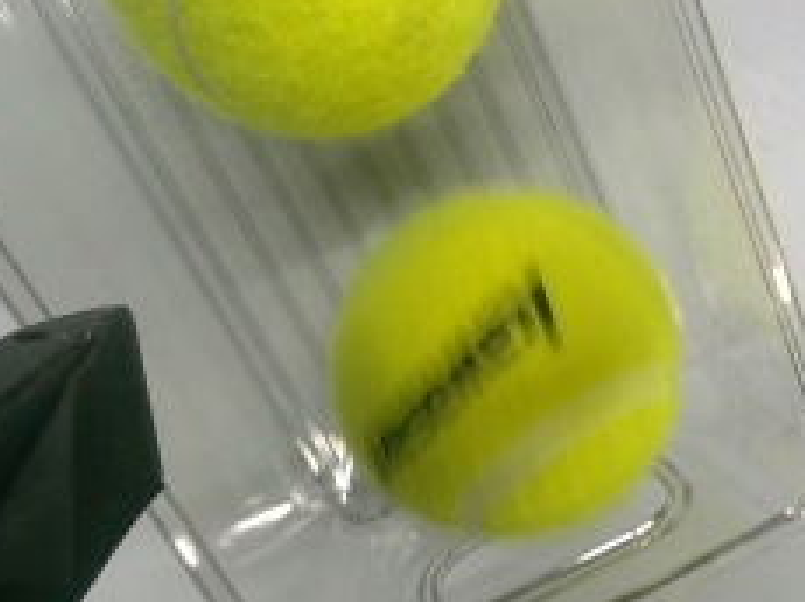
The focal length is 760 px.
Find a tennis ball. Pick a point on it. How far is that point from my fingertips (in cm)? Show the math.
Where the fingertips would meet: at (531, 349), depth ≈ 10.8 cm
Tennis ball: at (313, 47), depth ≈ 10.6 cm
Ahead = object depth - fingertip depth = 10.6 - 10.8 = -0.2 cm
Right of the fingertips ≈ -3.1 cm
Down from the fingertips ≈ -4.2 cm
Distance = √(ahead² + right² + down²) = √((-0.2)² + (-3.1)² + (-4.2)²) = 5.2 cm
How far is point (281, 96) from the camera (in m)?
0.11
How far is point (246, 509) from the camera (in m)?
0.19
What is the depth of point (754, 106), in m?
0.18
